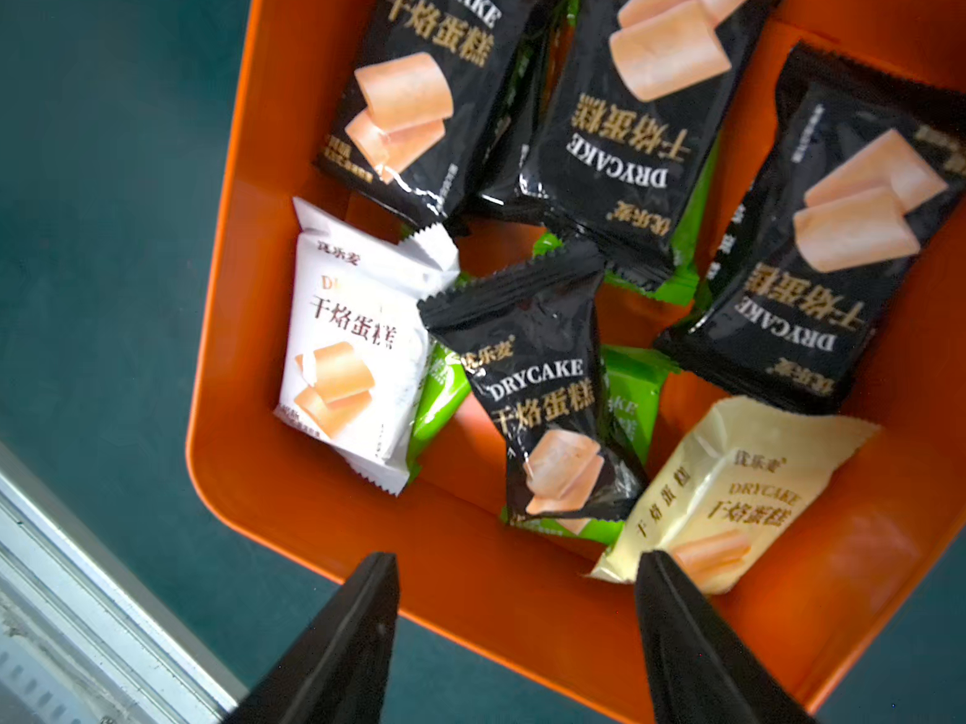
In the photo, the white packet @ <360, 346> appears, relative to the pale yellow packet @ <752, 465>, more to the left.
The pale yellow packet @ <752, 465> is the target; the vertical direction the white packet @ <360, 346> needs to travel in the image is down.
The white packet @ <360, 346> sits, compared with the black cookie packet @ <872, 165>, to the left in the photo.
The pale yellow packet @ <752, 465> is the target; the vertical direction the black cookie packet @ <872, 165> needs to travel in the image is down.
